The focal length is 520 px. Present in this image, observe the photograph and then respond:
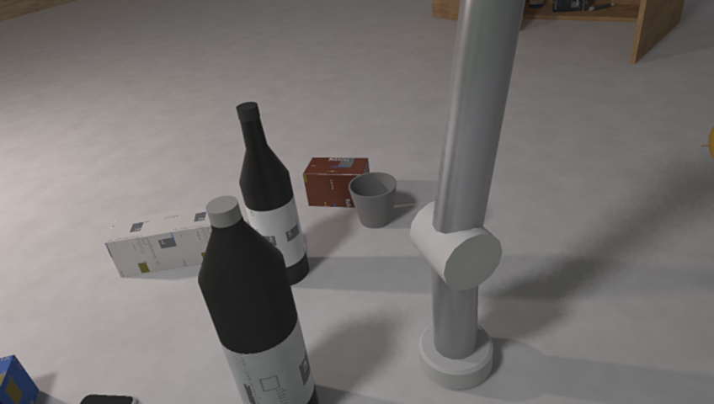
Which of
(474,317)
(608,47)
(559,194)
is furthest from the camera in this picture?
(608,47)

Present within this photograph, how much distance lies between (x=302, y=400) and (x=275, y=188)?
0.971 feet

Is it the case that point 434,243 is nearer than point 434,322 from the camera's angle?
Yes

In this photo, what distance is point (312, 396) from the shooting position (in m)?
0.619

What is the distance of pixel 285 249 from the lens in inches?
31.63

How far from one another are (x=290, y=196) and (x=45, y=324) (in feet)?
1.495

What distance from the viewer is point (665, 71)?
139.9cm

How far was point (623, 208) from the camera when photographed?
0.916 m

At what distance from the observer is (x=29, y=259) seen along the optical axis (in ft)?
3.246

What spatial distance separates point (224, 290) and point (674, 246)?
71.3cm

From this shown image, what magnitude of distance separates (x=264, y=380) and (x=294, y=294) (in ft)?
0.906

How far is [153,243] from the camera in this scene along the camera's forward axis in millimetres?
882

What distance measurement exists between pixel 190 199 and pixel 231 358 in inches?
25.07

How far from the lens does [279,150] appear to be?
1263mm

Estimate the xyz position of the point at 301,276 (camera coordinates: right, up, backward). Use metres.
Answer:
(-0.092, -0.122, -0.846)

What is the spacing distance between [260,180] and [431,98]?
2.649ft

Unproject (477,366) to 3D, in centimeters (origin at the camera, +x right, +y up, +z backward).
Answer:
(14.8, -20.1, -63.0)

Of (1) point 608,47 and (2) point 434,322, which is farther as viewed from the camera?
(1) point 608,47

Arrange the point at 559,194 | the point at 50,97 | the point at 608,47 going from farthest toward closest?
the point at 50,97 → the point at 608,47 → the point at 559,194

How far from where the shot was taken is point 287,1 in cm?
273.2

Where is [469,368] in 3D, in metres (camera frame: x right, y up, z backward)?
(0.137, -0.203, -0.628)

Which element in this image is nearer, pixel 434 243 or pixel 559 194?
pixel 434 243

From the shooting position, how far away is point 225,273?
485 mm
